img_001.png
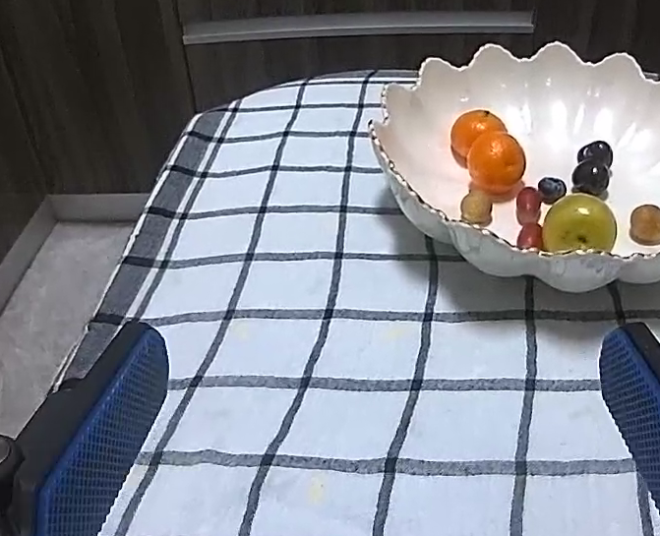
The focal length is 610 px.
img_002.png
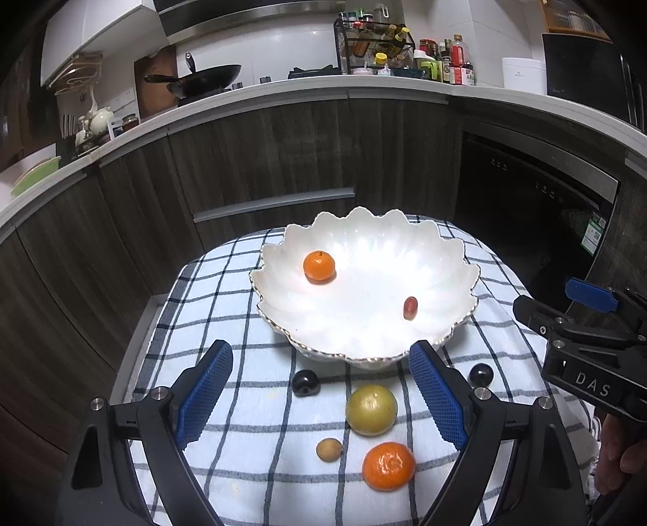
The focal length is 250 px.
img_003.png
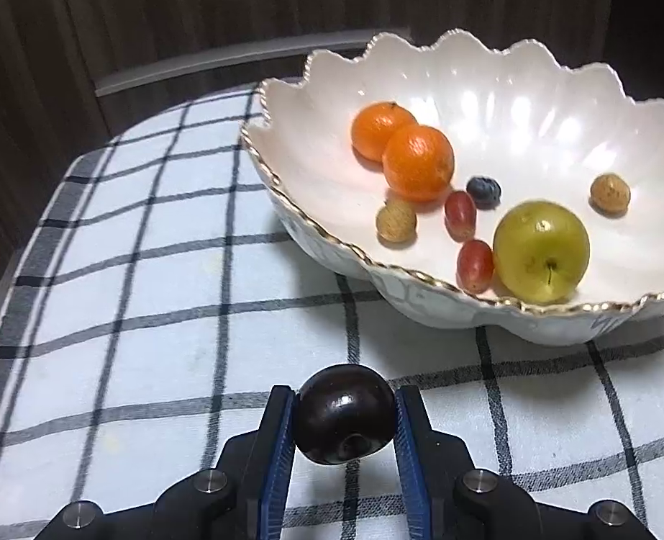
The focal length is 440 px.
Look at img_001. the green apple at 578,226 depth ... 0.34 m.
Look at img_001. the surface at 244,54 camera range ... 0.95 m.
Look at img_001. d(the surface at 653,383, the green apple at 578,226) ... 0.27 m.
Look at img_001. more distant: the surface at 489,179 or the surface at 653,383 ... The surface at 489,179.
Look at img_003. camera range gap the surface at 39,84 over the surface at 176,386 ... 0.45 m.
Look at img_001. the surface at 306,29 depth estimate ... 0.92 m.
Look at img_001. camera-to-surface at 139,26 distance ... 0.93 m.
